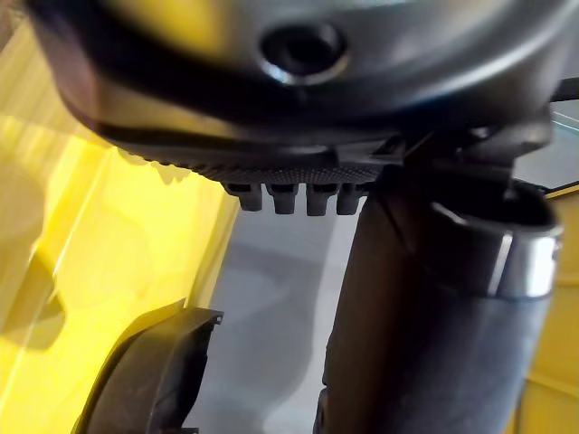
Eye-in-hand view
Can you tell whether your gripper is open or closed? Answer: I can't tell for sure, because the view doesn't clearly show which dark parts are my gripper's jaws.
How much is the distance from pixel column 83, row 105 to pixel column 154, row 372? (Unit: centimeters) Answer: 18.4 cm
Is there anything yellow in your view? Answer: Yes, there is.
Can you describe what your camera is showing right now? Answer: A dark, glossy housing with a round recess fills the top of the view, with a row of short black teeth beneath it. A large black cylindrical part runs down the right side, and a curved black piece sits at the lower left. Behind them are bright yellow surfaces and a grey area.
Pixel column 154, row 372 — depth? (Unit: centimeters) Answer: 17.9 cm
